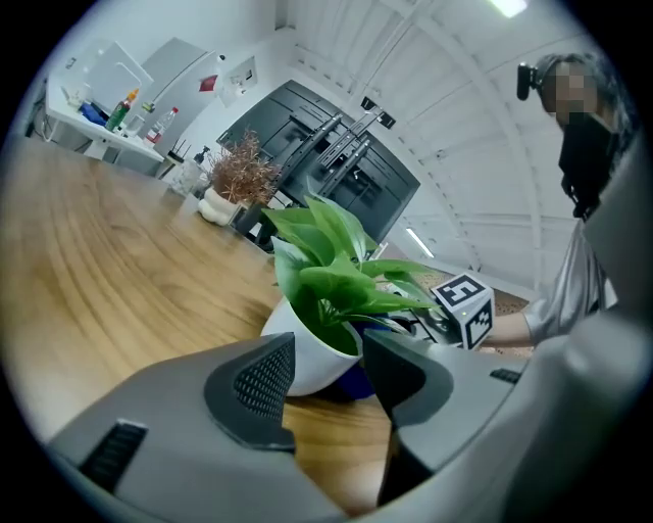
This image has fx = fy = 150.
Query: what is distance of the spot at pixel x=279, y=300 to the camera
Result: 30.8 cm.
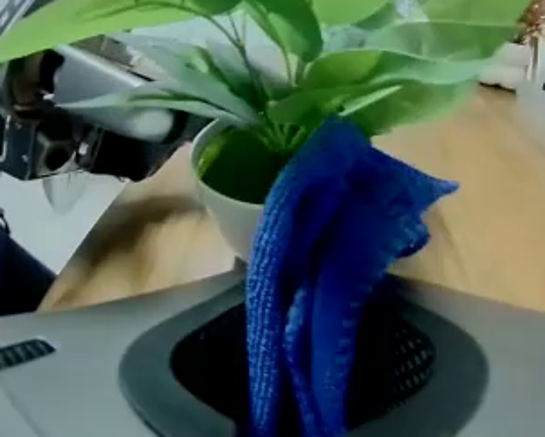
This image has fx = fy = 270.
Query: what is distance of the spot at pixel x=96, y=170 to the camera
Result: 21.2 cm.
